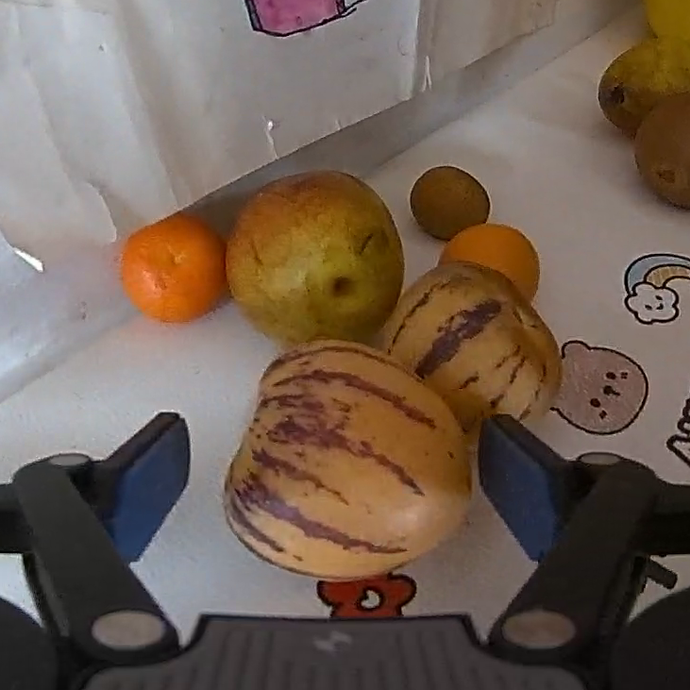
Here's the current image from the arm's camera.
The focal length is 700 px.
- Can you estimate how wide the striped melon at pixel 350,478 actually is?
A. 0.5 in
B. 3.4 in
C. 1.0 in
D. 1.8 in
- D
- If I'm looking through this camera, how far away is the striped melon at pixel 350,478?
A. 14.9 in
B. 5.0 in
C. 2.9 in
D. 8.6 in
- B
